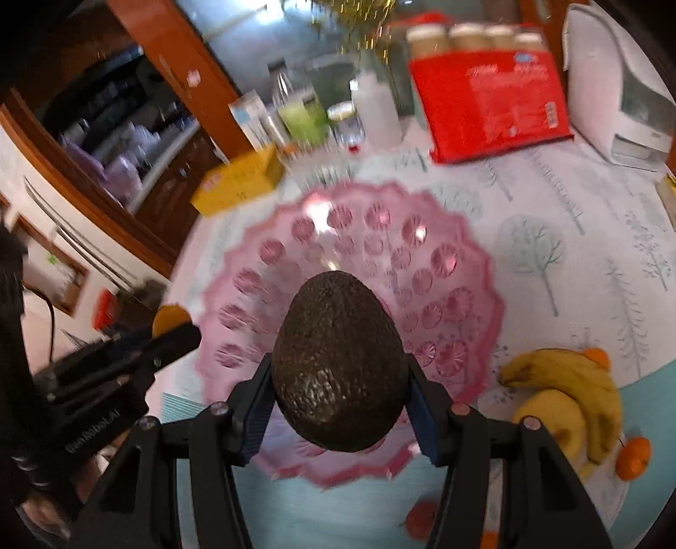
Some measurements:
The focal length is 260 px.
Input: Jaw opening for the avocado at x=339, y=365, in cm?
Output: 6.0cm
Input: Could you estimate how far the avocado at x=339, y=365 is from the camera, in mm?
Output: It's 91mm away.
